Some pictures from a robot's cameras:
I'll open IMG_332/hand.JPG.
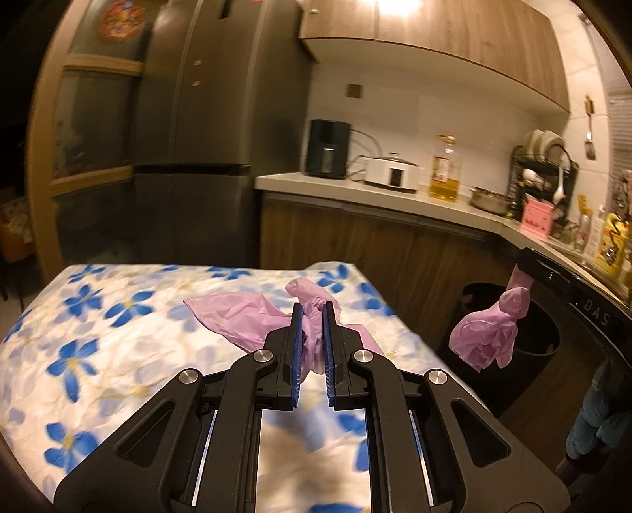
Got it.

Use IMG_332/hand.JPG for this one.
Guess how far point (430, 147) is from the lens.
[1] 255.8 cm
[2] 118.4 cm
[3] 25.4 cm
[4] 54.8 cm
2
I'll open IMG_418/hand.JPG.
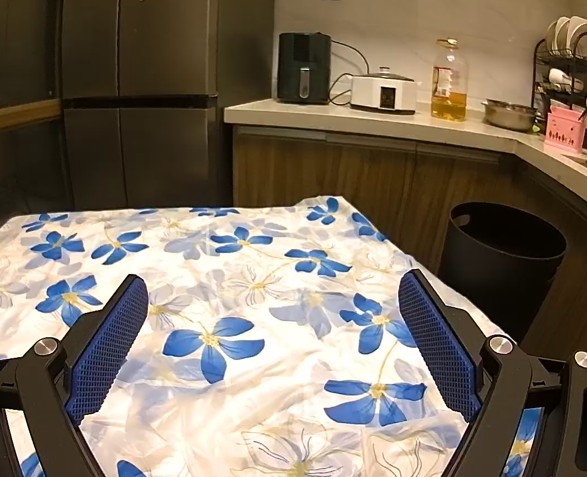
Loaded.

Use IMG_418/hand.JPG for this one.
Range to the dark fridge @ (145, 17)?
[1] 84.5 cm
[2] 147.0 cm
1
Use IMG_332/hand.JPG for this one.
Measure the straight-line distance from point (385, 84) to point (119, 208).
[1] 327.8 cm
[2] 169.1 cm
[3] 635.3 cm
2
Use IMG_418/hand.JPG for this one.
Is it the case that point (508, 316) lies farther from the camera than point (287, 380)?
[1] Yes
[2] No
1
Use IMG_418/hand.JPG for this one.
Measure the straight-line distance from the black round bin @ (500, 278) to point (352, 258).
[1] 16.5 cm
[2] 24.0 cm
2
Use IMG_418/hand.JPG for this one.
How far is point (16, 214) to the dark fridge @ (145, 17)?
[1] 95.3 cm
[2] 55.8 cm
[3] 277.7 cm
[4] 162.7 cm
1
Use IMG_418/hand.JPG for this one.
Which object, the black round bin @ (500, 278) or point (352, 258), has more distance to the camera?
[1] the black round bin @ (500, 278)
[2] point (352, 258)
2
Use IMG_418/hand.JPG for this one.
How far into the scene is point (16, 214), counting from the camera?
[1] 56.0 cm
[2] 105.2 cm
2
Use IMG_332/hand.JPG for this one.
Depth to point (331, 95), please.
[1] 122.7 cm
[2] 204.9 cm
1
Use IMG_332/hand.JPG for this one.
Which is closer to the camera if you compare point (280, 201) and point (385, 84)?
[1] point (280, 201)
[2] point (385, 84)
1
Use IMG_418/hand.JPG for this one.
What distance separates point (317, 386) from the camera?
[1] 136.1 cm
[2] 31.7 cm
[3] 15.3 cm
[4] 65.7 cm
2
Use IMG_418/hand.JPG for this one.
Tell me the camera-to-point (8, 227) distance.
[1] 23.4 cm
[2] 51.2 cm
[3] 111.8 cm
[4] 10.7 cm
2
